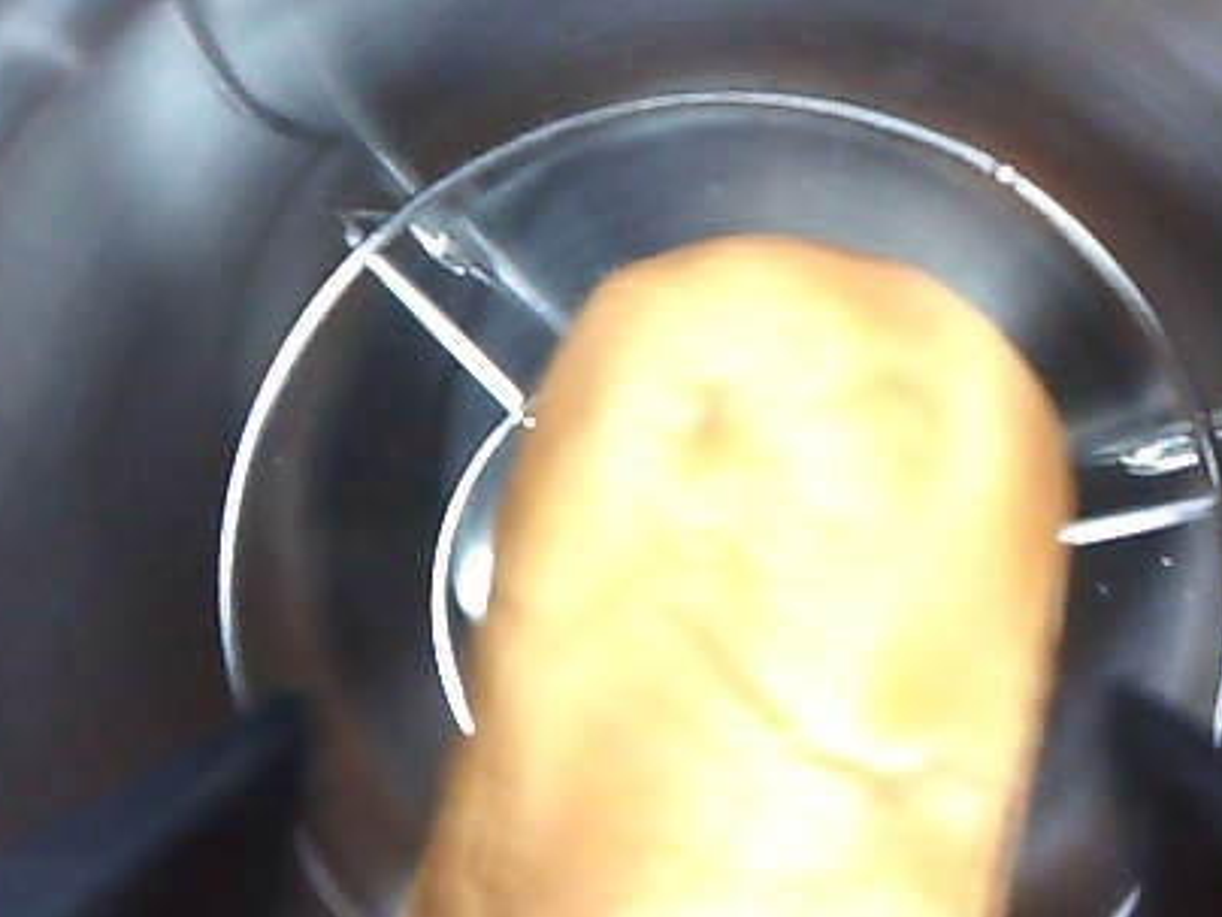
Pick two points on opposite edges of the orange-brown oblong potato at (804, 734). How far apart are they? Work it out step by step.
True span ≈ 4.5 cm
Opposite edges: (476, 665), (1029, 782)
Span in the image = √((1029 − 476)² + (782 − 665)²) = 565 px
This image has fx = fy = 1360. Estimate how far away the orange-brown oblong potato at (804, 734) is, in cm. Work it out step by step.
Distance from the camera = focal length × true span ÷ span in the image = 1360 × 4.5 ÷ 565 = 10.8 cm
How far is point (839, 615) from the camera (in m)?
0.103
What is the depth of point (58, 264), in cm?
12.6
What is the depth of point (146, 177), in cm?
13.1
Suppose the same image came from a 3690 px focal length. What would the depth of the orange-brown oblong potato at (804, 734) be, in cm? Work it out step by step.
Distance from the camera = focal length × true span ÷ span in the image = 3690 × 4.5 ÷ 565 = 29.4 cm
